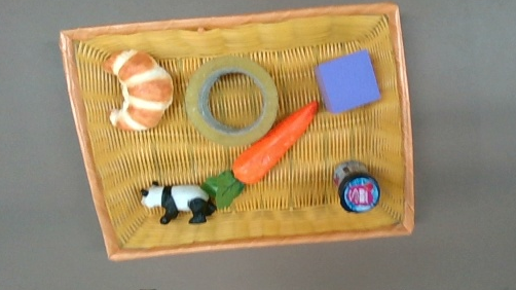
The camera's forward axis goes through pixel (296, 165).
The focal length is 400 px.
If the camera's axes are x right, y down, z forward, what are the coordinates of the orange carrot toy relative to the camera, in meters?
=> (-0.058, 0.002, 0.509)
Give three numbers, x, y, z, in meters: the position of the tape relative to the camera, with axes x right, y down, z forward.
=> (-0.089, -0.038, 0.491)
